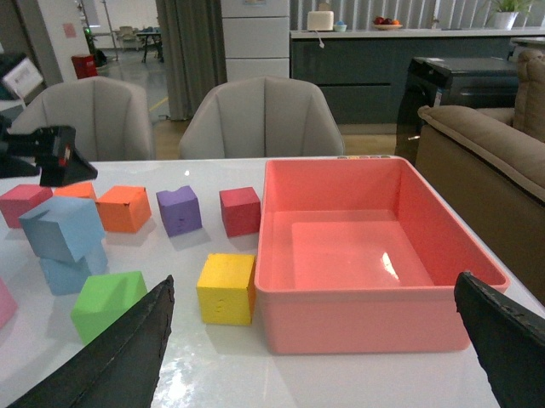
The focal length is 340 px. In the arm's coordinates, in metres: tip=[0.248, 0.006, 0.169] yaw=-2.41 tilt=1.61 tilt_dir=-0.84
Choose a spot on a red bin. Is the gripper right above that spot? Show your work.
Red bin: at (375, 314)
Spot straight below the gripper: below the picture
Error right in the picture ~ 0.086 m
Error up in the picture ~ 0.167 m
Picture right, in the arm's axes = (cos(yaw), sin(yaw)) = (cos(-2.41), sin(-2.41)) = (-0.744, -0.668)
Picture up, in the arm's axes = (-sin(yaw), cos(yaw)) = (0.668, -0.744)
Move = error right * picture right + error up * picture up = 0.086 * (-0.744, -0.668) + 0.167 * (0.668, -0.744) = (0.048, -0.182) m
New position = tip + move = (0.248, 0.006) + (0.048, -0.182) = (0.296, -0.176) m
Distance to move = sqrt(0.048**2 + (-0.182)**2) = 0.188 m
Lined up (within 0.02 m)? 0.188 >= 0.02, so no
